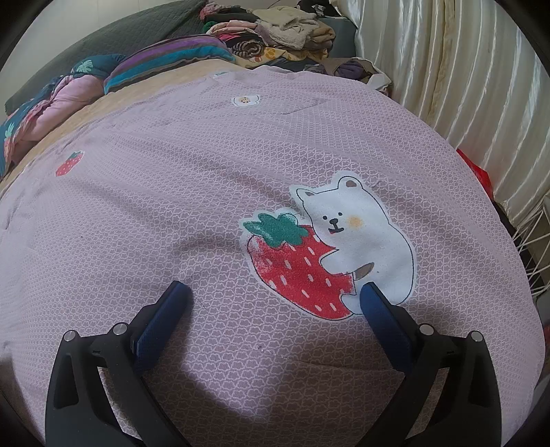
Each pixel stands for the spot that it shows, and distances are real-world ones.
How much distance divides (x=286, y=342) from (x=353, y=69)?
1.337 m

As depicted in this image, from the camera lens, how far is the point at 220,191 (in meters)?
0.118

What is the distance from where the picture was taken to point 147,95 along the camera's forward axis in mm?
342

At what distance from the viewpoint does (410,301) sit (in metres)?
0.081

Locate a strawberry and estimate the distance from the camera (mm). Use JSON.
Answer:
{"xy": [325, 249], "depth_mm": 100}

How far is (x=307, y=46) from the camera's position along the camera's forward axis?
1.022 metres

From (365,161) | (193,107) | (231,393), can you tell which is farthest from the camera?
(193,107)

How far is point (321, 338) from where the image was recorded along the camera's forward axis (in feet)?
0.258

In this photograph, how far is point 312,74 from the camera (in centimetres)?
30.0

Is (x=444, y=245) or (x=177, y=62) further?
(x=177, y=62)

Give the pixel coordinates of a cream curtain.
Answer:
(464,86)

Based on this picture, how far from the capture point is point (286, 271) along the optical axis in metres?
0.095

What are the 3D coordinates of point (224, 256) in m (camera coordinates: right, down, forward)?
(-0.023, 0.015, 0.099)

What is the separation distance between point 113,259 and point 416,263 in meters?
0.166

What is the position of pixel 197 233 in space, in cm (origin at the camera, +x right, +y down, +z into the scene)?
(-3.9, 0.4, 10.5)

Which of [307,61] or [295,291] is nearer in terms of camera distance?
[295,291]

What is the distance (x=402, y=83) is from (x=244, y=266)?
1.331 metres

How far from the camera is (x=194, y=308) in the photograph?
83 millimetres

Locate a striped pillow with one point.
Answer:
(164, 58)

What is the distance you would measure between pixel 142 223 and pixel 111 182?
0.069 m
